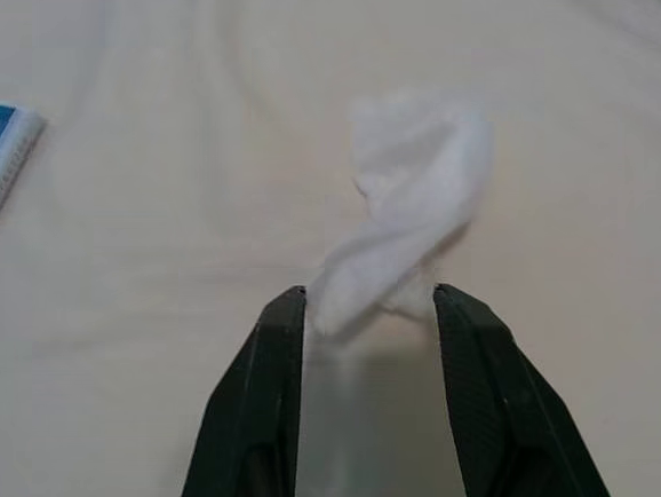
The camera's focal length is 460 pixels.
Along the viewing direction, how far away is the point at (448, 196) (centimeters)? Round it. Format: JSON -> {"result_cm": 15}
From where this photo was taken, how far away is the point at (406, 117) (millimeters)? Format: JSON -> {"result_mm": 185}
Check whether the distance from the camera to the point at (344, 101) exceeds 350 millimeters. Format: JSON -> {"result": false}
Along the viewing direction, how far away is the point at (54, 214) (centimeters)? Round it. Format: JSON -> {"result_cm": 19}
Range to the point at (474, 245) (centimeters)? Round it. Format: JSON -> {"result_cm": 15}
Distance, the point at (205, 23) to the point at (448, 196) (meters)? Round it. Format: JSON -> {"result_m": 0.17}
